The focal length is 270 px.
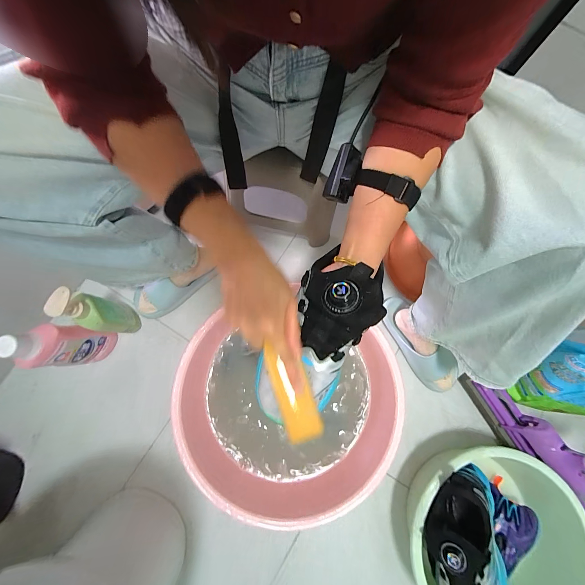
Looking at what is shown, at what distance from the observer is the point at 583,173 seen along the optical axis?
0.26m

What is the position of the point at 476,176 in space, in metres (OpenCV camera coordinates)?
(0.218, -0.137, 0.318)

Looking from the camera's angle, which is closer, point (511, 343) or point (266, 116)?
point (266, 116)

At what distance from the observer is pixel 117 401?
0.66 metres

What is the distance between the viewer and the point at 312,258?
0.78 metres

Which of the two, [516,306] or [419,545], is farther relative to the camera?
[419,545]

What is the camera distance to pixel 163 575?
55.5 cm

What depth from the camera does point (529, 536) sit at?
559 millimetres

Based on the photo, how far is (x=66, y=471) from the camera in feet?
1.97

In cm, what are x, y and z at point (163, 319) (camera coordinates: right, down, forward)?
(-34.2, 7.2, 71.2)

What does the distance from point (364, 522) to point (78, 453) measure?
2.282ft

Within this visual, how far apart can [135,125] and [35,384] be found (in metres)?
0.74

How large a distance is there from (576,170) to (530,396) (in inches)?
22.10

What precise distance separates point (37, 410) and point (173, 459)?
352 mm

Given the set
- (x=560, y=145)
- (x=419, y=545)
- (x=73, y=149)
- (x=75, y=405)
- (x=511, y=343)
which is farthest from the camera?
(x=75, y=405)

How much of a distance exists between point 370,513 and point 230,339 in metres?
0.55

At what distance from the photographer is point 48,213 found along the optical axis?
354 mm

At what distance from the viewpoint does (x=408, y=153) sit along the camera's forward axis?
29.7 centimetres

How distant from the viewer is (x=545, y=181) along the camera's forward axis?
277 millimetres

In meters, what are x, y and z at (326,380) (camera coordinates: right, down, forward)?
(0.041, 0.107, 0.324)

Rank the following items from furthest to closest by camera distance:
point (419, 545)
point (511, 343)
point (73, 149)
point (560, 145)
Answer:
point (419, 545)
point (511, 343)
point (73, 149)
point (560, 145)

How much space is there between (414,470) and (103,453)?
0.75 m

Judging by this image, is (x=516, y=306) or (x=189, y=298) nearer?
(x=516, y=306)
